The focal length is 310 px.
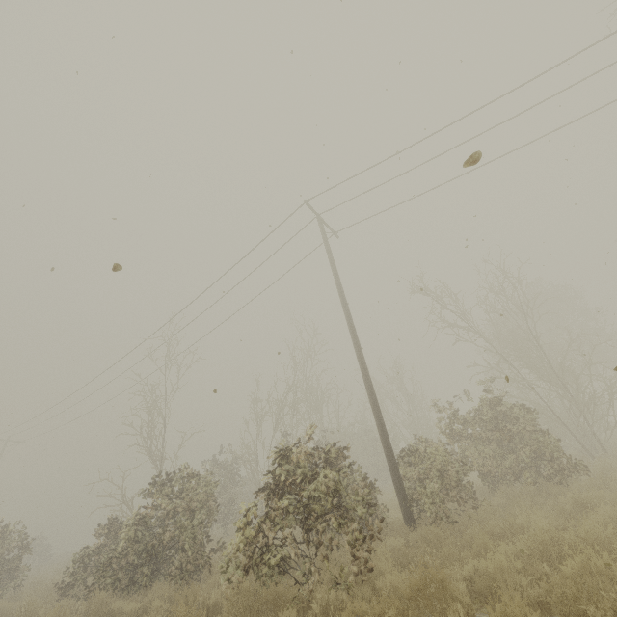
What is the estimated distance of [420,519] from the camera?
28.3 feet

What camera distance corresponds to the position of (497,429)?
1116 centimetres

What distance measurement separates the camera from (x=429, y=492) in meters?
8.14

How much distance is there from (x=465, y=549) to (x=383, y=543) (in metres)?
1.73

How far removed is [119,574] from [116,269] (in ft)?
36.4

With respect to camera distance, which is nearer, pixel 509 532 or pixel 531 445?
pixel 509 532

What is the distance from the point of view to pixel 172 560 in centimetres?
954

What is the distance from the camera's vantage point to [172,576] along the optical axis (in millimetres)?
8000

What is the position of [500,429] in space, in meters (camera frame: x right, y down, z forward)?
(6.36, 4.00, 10.20)

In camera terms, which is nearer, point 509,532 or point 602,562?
point 602,562

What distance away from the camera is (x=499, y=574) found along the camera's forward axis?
4434 mm

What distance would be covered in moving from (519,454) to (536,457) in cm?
47

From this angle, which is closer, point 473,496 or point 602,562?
point 602,562

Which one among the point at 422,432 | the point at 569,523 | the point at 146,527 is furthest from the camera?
the point at 422,432

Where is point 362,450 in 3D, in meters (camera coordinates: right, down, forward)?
(4.59, 11.97, 25.97)

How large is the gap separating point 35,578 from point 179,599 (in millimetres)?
19463

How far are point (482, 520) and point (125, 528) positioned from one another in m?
10.4

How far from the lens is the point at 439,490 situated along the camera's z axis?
29.6ft

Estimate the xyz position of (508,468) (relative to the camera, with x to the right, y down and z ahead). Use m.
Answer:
(6.59, 5.25, 10.16)

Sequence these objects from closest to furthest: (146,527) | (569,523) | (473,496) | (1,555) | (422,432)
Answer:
1. (569,523)
2. (473,496)
3. (146,527)
4. (1,555)
5. (422,432)

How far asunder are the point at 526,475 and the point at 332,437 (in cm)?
1634

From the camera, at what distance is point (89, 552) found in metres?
10.7

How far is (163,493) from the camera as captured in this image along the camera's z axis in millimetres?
10227
